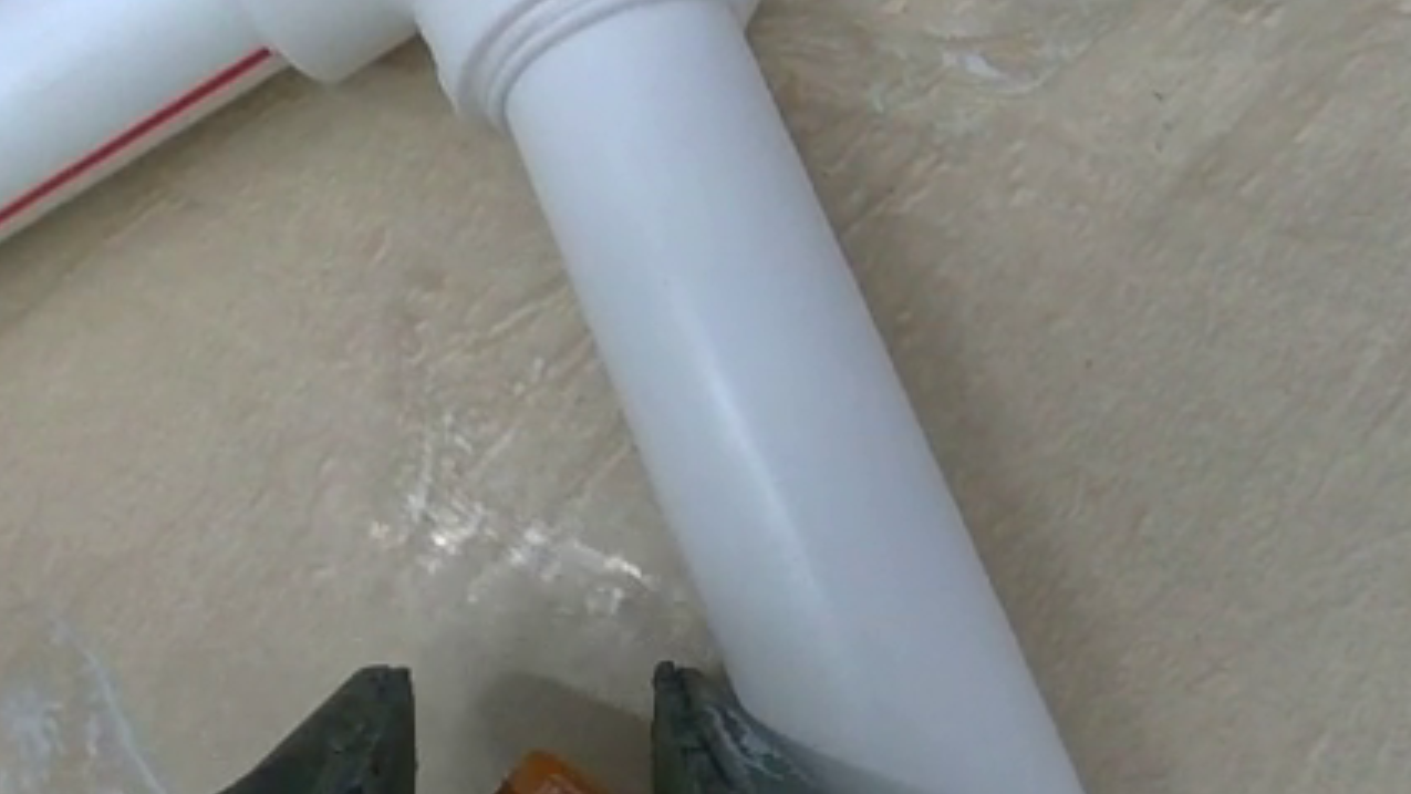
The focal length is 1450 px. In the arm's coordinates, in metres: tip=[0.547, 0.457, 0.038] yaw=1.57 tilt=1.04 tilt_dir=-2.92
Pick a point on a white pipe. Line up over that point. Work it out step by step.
White pipe: pixel (94, 48)
Where the gripper would land: (566, 704)
Offset right in the image ≈ -0.045 m
Offset up in the image ≈ 0.072 m
Image right, in the arm's axes = (cos(yaw), sin(yaw)) = (cos(1.57), sin(1.57)) = (0.001, 1.000)
Image up, in the arm's axes = (-sin(yaw), cos(yaw)) = (-1.000, 0.001)
Move = offset right · image right + offset up · image up = -0.045 · (0.001, 1.000) + 0.072 · (-1.000, 0.001) = (-0.072, -0.045) m
Target = tip + move = (0.547, 0.457) + (-0.072, -0.045) = (0.475, 0.412) m
Length of the move = √((-0.072)² + (-0.045)²) = 0.085 m
Lined up to begin with (within 0.02 m)? 0.085 ≥ 0.02, so no
